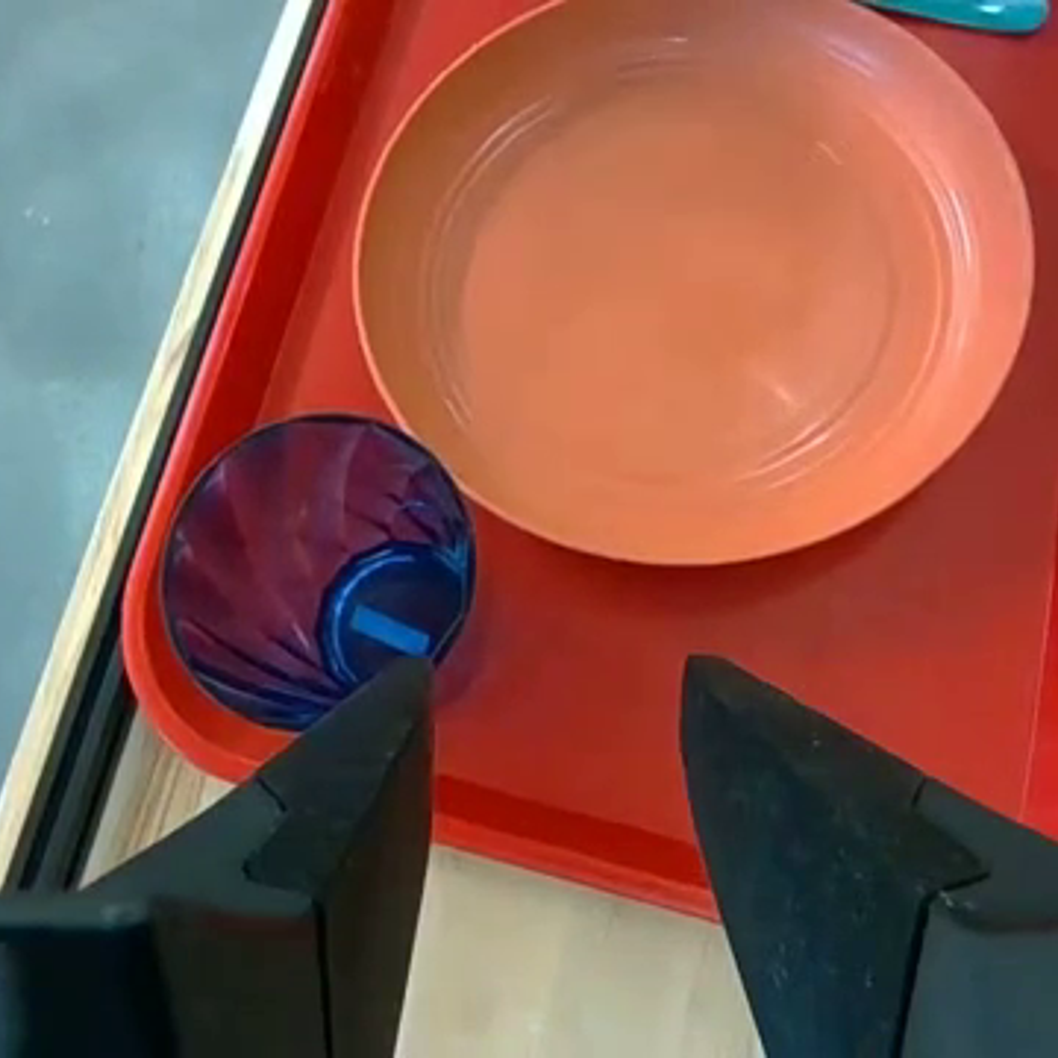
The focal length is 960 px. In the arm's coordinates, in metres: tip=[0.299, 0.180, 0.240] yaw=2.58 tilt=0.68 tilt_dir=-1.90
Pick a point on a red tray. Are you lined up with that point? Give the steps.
Red tray: at (941, 627)
Going straight down, the gripper lands at: (643, 796)
Offset right in the picture ≈ 0.110 m
Offset up in the picture ≈ 0.058 m
Picture right, in the arm's axes = (cos(yaw), sin(yaw)) = (cos(2.58), sin(2.58)) = (-0.846, 0.533)
Picture up, in the arm's axes = (-sin(yaw), cos(yaw)) = (-0.533, -0.846)
Move = offset right × picture right + offset up × picture up = 0.110 × (-0.846, 0.533) + 0.058 × (-0.533, -0.846) = (-0.124, 0.010) m
Goal = tip + move = (0.299, 0.180) + (-0.124, 0.010) = (0.175, 0.190) m
Length of the move = √((-0.124)² + 0.010²) = 0.124 m
Lined up (within 0.02 m)? 0.124 ≥ 0.02, so no
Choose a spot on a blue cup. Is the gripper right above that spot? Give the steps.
Blue cup: at (321, 548)
Going straight down, the gripper lands at: (643, 796)
Offset right in the picture ≈ -0.110 m
Offset up in the picture ≈ 0.086 m
Picture right, in the arm's axes = (cos(yaw), sin(yaw)) = (cos(2.58), sin(2.58)) = (-0.846, 0.533)
Picture up, in the arm's axes = (-sin(yaw), cos(yaw)) = (-0.533, -0.846)
Move = offset right × picture right + offset up × picture up = -0.110 × (-0.846, 0.533) + 0.086 × (-0.533, -0.846) = (0.047, -0.131) m
Goal = tip + move = (0.299, 0.180) + (0.047, -0.131) = (0.346, 0.049) m
Length of the move = √(0.047² + (-0.131)²) = 0.139 m
Lined up (within 0.02 m)? 0.139 ≥ 0.02, so no
